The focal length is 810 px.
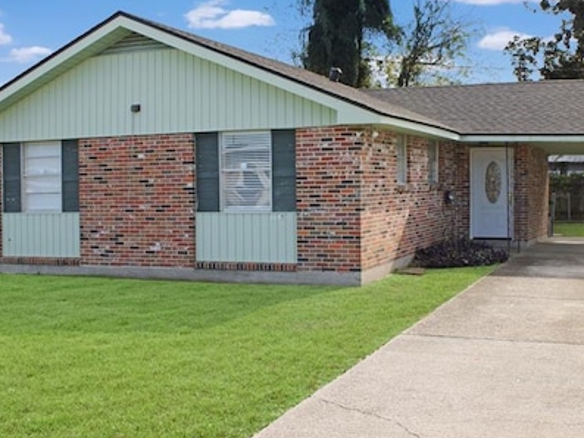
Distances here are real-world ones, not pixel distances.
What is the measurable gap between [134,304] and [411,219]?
5.83m

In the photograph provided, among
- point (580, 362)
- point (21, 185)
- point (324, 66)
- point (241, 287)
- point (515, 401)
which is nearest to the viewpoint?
point (515, 401)

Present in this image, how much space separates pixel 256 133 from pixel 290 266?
2137 millimetres

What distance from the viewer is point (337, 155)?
1198 cm

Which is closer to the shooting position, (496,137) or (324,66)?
(496,137)

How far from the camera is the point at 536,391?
20.0ft

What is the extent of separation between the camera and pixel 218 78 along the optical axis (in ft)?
42.0

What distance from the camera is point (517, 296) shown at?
10.8m

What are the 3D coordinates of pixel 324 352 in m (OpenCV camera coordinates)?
(0.30, 1.22, 7.42)

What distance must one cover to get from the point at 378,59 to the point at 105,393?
35.4 metres

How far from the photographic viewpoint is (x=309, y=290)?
37.9 ft

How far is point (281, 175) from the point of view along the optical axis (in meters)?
12.5

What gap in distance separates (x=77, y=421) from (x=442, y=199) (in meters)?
12.0

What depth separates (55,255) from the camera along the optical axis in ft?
47.3

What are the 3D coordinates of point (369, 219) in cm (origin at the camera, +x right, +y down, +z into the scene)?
(118, 1, 1226)

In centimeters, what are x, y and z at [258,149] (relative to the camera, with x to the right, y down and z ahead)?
(-52, -108, 1266)

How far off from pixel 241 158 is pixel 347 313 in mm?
4199

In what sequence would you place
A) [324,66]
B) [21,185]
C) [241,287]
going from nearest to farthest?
[241,287] → [21,185] → [324,66]

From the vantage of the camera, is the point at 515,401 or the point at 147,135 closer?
the point at 515,401

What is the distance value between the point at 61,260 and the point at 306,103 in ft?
17.8

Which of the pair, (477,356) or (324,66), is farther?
(324,66)

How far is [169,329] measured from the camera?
8.65 meters

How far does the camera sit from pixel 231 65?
12.4m
